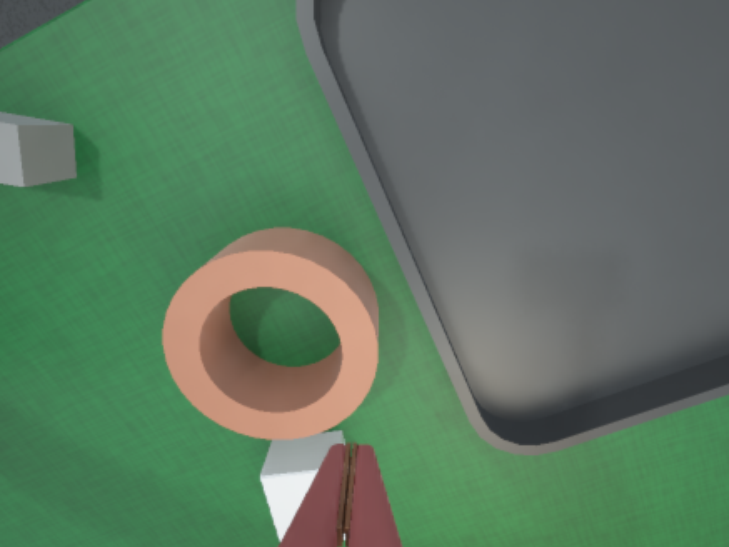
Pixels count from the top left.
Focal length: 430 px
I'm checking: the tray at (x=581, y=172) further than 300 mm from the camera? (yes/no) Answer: No
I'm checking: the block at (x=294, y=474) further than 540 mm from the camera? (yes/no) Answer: No
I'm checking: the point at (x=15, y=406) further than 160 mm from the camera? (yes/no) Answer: Yes
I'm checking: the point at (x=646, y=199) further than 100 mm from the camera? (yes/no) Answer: Yes
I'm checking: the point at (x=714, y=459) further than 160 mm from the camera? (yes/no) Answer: Yes
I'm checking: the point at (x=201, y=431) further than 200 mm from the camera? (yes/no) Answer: Yes
